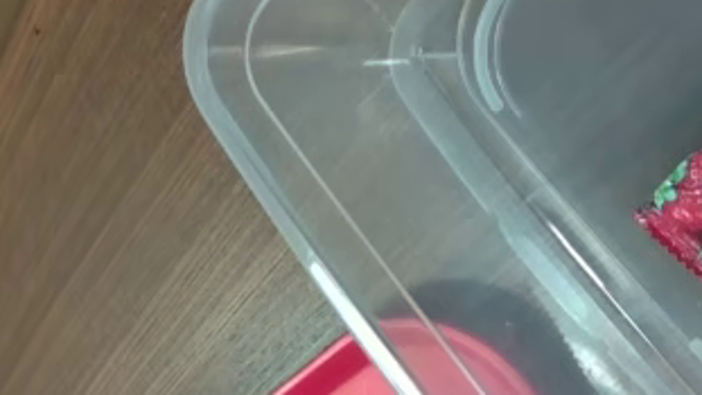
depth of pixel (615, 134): 22 cm
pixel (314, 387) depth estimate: 29 cm
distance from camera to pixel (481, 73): 24 cm
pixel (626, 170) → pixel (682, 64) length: 3 cm
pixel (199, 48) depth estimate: 16 cm
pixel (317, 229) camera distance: 16 cm
